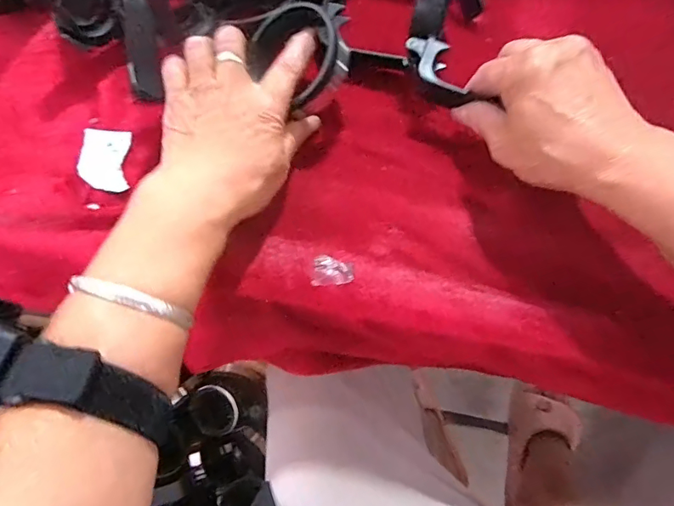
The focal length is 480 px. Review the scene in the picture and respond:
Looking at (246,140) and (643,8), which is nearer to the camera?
(246,140)

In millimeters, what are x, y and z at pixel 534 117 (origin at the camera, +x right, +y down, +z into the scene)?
(103, -71, 253)

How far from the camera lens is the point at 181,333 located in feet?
0.780

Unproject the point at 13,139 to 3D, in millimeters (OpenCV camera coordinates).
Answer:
(-236, -82, 355)

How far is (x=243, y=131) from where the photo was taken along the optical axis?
0.945 ft

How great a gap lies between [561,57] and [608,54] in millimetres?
200

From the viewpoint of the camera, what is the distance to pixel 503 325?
0.963ft

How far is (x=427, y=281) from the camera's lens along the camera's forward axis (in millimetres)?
305

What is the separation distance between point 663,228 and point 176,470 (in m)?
0.596

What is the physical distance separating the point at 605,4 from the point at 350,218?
0.976 ft

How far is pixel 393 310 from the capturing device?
0.299 m

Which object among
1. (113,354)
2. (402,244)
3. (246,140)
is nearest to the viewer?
(113,354)

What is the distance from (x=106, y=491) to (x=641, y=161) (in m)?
0.281

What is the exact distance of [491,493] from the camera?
91.2cm

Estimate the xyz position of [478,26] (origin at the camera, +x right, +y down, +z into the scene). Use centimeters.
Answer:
(11.3, -18.1, 39.0)

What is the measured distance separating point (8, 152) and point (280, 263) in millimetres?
218

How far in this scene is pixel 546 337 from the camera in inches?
11.40

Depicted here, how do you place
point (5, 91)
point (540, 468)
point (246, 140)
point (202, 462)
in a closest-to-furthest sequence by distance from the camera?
1. point (246, 140)
2. point (5, 91)
3. point (202, 462)
4. point (540, 468)

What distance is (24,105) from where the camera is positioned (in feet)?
1.205

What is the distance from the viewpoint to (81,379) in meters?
0.192

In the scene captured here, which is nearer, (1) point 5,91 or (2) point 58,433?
(2) point 58,433

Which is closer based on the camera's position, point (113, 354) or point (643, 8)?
point (113, 354)

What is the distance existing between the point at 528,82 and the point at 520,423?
656 mm
